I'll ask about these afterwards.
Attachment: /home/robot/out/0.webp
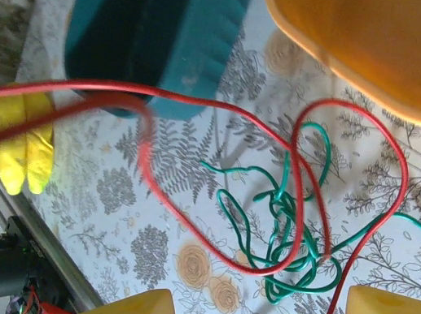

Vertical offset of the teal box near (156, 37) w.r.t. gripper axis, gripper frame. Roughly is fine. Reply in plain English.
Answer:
7 centimetres up relative to the gripper axis.
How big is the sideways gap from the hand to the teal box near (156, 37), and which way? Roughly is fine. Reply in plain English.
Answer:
Approximately 10 centimetres to the left.
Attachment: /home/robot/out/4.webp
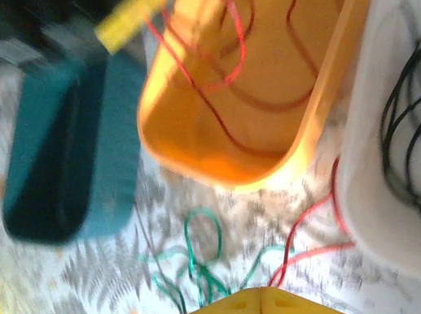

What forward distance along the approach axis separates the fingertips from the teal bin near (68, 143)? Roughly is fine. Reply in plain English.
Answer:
The teal bin near (68, 143) is 34 centimetres ahead.
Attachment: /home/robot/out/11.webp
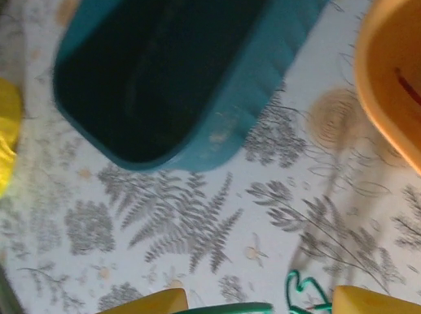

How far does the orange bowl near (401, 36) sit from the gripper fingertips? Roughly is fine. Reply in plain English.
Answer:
I estimate 14 centimetres.
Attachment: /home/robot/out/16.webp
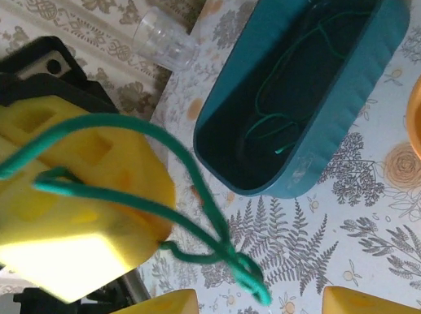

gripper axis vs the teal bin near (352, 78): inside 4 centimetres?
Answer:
no
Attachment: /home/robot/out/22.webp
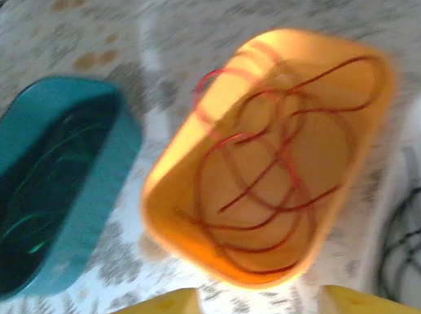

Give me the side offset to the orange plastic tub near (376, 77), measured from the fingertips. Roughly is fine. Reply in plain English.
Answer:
For the orange plastic tub near (376, 77): 11 centimetres to the right.
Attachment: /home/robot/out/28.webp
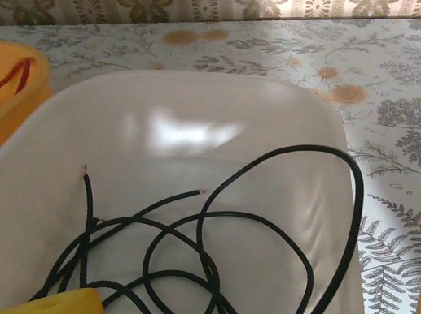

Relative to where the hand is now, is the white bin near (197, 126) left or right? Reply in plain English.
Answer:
Hmm, left.
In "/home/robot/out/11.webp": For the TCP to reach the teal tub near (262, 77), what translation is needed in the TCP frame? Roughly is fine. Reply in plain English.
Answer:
0 centimetres to the right, 5 centimetres up and 12 centimetres forward to reach the teal tub near (262, 77).
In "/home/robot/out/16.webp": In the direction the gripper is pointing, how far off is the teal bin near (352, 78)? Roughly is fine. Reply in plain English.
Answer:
About 19 centimetres along the axis.
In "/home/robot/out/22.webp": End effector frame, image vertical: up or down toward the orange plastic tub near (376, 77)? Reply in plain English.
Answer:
Head up to aim at the orange plastic tub near (376, 77).
